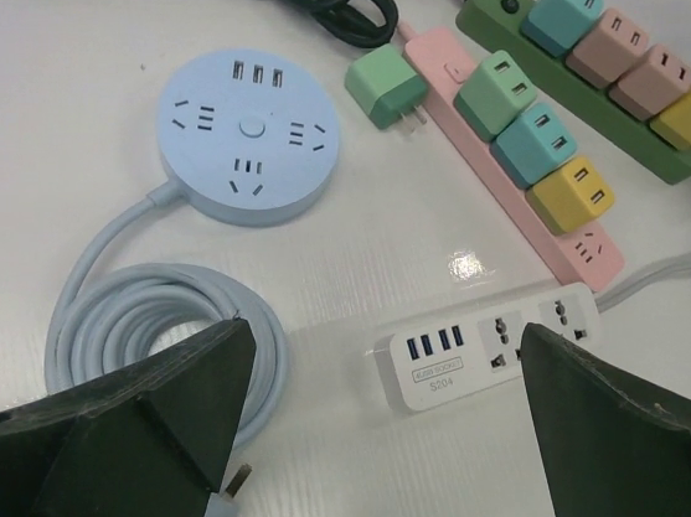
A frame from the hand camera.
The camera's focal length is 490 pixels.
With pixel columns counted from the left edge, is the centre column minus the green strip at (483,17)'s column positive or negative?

Negative

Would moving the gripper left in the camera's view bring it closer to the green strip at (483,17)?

No

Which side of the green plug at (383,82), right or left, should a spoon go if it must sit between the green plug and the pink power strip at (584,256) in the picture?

Right

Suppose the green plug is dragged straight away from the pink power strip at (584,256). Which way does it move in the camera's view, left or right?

Left

